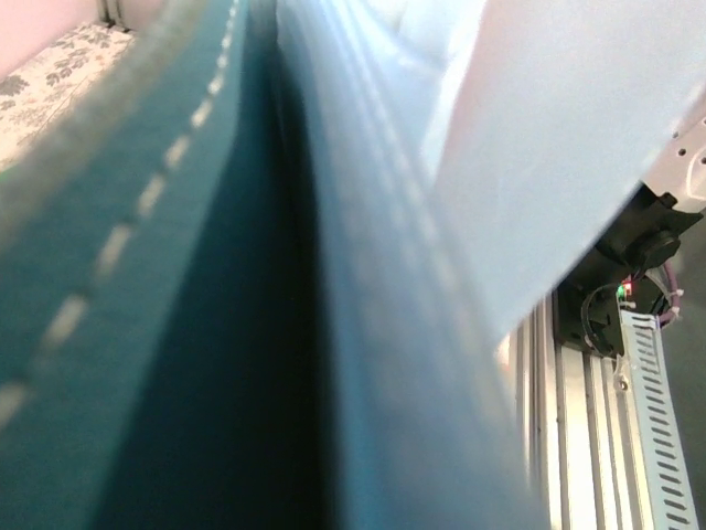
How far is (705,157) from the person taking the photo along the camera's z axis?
0.420 m

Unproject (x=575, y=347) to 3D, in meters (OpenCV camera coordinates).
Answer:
(0.229, 0.085, 0.514)

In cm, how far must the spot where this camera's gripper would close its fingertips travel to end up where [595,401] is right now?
46.4

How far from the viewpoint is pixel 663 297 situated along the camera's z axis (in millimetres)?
575

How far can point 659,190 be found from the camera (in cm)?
44.5

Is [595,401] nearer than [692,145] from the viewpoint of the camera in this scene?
No

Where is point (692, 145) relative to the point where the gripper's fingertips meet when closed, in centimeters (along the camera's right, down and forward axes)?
(29.2, -13.6, 33.0)

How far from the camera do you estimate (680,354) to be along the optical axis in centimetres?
53.7

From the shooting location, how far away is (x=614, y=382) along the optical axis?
49.8cm

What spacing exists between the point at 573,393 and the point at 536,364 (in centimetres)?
4.1

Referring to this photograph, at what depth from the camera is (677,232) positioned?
462 millimetres

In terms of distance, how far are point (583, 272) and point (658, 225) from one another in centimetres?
9.3

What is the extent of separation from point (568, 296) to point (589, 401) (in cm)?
11.6

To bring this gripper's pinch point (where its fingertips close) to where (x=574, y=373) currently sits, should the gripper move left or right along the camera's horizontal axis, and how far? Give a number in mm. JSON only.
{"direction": "right", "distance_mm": 227}

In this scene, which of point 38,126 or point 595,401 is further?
point 38,126

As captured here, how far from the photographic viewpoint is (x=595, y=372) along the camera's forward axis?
50.2 cm

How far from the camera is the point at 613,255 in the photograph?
0.503 m

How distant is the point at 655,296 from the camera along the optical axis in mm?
577

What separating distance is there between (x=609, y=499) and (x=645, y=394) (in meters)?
0.125

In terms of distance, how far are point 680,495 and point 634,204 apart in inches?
10.21

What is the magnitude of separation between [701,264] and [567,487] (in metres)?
0.383

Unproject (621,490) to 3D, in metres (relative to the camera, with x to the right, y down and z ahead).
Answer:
(0.231, 0.195, 0.431)

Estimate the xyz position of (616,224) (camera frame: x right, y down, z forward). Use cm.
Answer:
(25.2, -3.9, 47.9)

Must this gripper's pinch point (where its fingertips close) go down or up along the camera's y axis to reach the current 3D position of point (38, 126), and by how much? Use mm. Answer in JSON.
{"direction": "up", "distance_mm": 207}

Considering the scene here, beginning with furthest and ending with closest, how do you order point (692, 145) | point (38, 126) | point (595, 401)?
1. point (38, 126)
2. point (595, 401)
3. point (692, 145)

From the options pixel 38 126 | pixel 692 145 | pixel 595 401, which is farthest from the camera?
pixel 38 126
